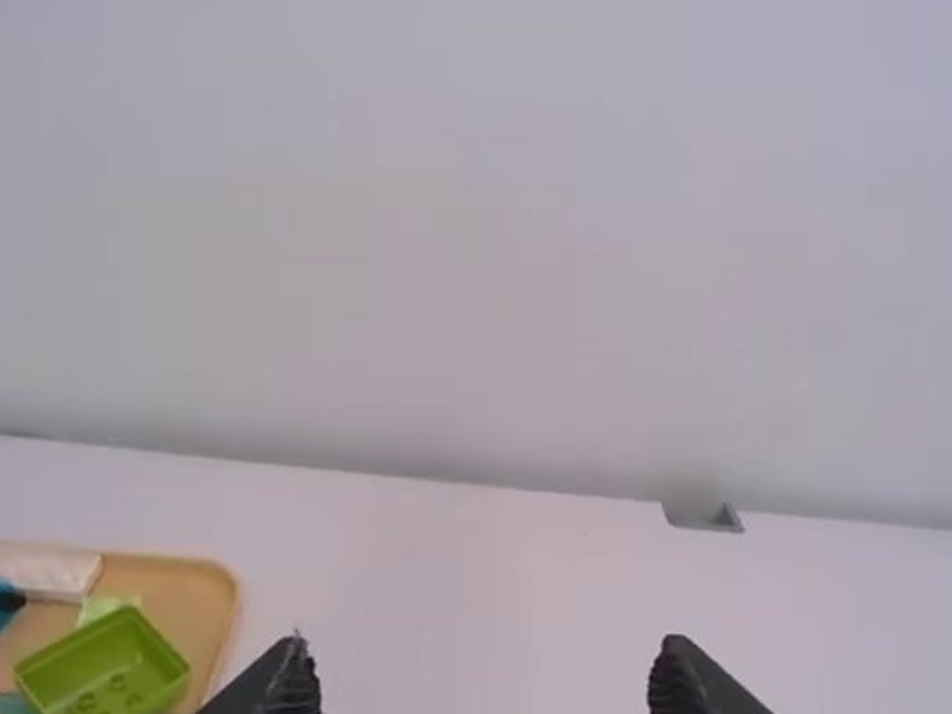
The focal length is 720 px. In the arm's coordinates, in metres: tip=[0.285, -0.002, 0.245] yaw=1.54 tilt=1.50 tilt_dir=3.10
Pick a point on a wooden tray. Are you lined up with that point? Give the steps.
Wooden tray: at (194, 612)
Where the gripper would land if lowered vertically: below the picture
Offset right in the picture ≈ -0.140 m
Offset up in the picture ≈ 0.260 m
Picture right, in the arm's axes = (cos(yaw), sin(yaw)) = (cos(1.54), sin(1.54)) = (0.031, 1.000)
Picture up, in the arm's axes = (-sin(yaw), cos(yaw)) = (-1.000, 0.031)
Move = offset right * picture right + offset up * picture up = -0.140 * (0.031, 1.000) + 0.260 * (-1.000, 0.031) = (-0.264, -0.132) m
New position = tip + move = (0.285, -0.002) + (-0.264, -0.132) = (0.021, -0.134) m
Distance to move = sqrt((-0.264)^2 + (-0.132)^2) = 0.295 m
Lined up (within 0.02 m)? 0.295 >= 0.02, so no
